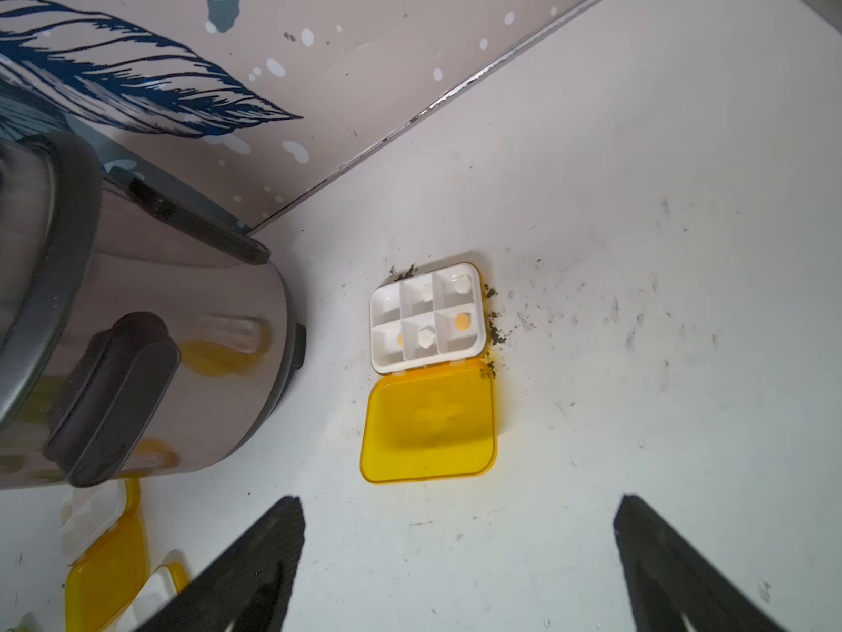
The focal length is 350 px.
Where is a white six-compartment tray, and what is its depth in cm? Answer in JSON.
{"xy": [428, 323], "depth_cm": 26.1}
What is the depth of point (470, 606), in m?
0.22
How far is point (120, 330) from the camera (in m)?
0.18
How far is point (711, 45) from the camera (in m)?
0.26
